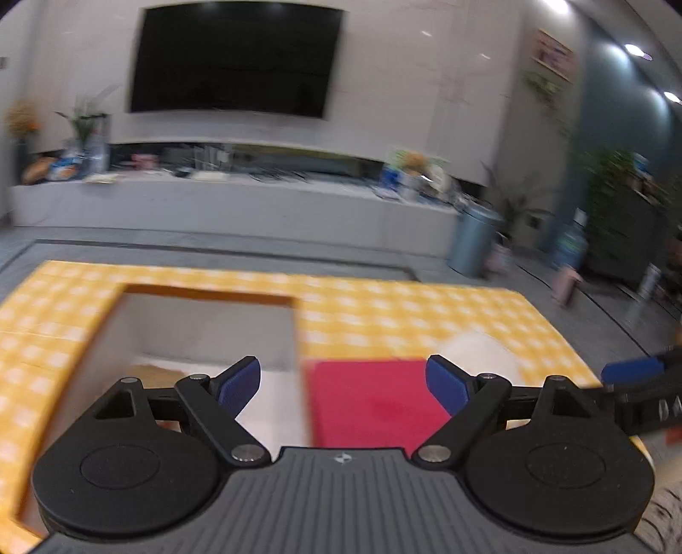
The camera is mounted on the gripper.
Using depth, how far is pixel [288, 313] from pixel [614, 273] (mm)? It's about 3173 mm.
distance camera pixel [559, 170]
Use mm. Estimated at 1918 mm.
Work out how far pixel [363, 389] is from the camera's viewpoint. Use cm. The camera is 24.2 cm from pixel [363, 389].
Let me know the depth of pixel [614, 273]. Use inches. About 85.2 in.
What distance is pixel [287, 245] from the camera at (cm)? About 163.3 cm.
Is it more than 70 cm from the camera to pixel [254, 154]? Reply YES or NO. YES
